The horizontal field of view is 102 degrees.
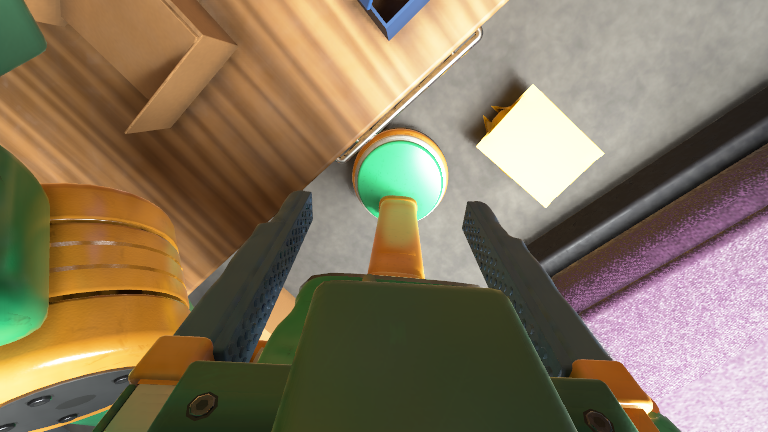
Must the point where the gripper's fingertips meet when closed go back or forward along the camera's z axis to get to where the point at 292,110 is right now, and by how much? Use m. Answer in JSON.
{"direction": "forward", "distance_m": 0.384}

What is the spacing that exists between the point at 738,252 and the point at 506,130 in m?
0.83

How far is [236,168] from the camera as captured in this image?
1.952 ft

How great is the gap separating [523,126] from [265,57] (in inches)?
39.05

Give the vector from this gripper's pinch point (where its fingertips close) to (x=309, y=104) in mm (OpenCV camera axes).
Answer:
(-132, -191, 379)

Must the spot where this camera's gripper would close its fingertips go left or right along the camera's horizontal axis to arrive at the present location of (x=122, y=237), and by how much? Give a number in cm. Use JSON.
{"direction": "left", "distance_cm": 9.6}

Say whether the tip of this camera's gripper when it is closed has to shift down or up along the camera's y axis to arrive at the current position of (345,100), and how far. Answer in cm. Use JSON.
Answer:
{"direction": "up", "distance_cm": 19.6}

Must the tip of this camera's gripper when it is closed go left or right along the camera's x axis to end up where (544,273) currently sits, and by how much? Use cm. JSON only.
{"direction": "right", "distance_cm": 5.4}

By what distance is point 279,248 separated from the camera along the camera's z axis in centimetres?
11.5

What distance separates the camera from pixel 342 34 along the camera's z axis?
1.663 ft

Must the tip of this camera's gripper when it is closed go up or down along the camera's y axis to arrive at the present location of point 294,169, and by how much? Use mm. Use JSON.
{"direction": "up", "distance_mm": 84}

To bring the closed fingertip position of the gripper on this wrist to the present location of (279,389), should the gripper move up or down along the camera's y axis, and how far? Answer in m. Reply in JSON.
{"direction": "down", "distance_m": 0.034}

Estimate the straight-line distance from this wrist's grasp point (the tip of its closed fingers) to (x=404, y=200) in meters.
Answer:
1.10

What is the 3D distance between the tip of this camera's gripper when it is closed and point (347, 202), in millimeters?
1375

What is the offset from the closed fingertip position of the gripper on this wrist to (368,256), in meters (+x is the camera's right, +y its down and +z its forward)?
(-0.083, 0.213, 1.460)

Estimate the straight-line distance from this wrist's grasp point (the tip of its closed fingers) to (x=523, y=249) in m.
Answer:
0.07

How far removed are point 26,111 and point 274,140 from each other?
1.506 feet

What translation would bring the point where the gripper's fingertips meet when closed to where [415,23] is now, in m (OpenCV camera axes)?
(0.047, -0.300, 0.328)

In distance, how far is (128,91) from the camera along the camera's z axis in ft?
1.82

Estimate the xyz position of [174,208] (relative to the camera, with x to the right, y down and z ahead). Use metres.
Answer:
(-0.420, -0.015, 0.631)
